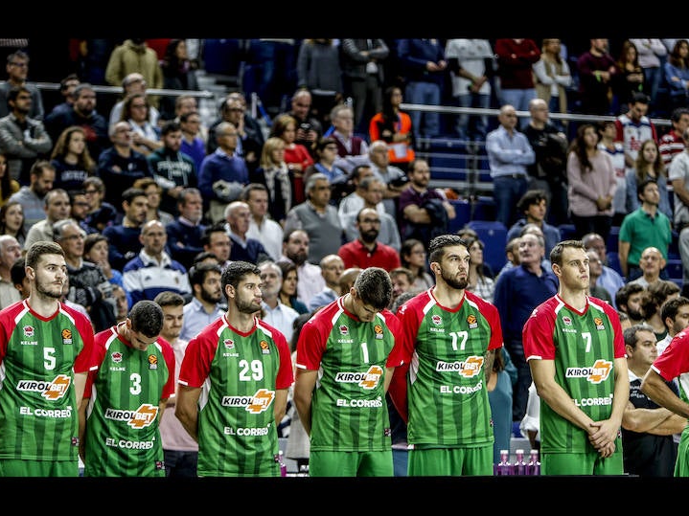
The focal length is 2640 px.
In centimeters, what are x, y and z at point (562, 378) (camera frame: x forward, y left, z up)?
(1597, -132, -73)

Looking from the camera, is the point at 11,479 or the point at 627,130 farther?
the point at 627,130

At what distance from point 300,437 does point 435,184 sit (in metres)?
13.0

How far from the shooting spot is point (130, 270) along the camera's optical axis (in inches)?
846

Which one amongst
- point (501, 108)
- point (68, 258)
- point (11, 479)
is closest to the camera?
point (11, 479)

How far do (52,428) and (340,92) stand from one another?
49.6ft

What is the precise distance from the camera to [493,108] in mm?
33323

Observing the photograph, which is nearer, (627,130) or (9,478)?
(9,478)

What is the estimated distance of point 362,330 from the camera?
16.1m

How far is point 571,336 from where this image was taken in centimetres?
1595

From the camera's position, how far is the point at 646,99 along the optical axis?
1176 inches

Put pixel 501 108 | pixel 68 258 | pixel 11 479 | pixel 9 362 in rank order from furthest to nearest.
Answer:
pixel 501 108 > pixel 68 258 > pixel 9 362 > pixel 11 479

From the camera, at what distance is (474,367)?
639 inches

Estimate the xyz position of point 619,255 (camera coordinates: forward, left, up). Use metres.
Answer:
(26.61, -2.78, 0.03)

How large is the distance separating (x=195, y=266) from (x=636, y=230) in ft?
25.4

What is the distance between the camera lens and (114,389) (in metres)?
15.9

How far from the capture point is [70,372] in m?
15.6

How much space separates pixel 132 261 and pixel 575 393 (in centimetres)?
652

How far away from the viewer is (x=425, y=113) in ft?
101

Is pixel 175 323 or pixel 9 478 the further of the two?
pixel 175 323

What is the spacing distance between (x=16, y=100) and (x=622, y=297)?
22.5 feet

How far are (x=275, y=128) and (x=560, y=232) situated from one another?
3156mm

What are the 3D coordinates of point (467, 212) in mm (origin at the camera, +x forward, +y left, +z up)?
(28830, -1342, 503)
